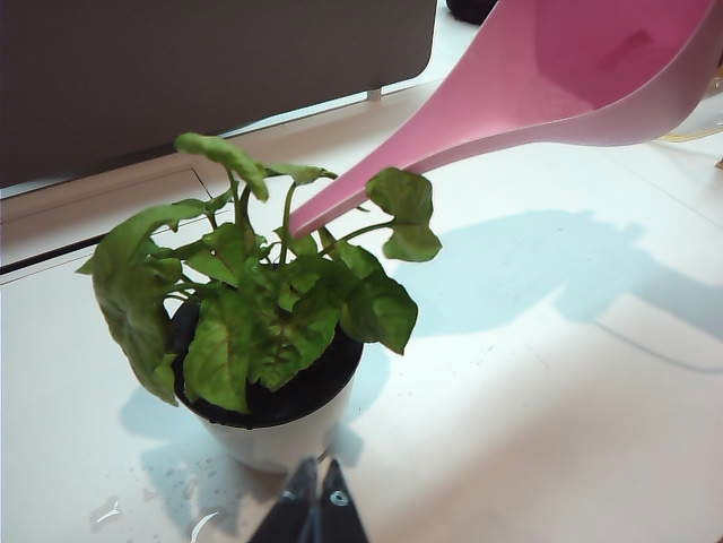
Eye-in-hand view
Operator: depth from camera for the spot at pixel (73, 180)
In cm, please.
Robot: roughly 66.6 centimeters
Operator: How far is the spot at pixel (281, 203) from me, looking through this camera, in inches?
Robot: roughly 25.5 inches
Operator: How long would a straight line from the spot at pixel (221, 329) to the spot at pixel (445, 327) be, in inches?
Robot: roughly 12.1 inches
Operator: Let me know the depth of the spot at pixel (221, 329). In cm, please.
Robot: roughly 24.8 centimeters
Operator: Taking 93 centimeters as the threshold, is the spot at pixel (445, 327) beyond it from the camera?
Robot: no
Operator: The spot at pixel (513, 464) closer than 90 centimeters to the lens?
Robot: yes
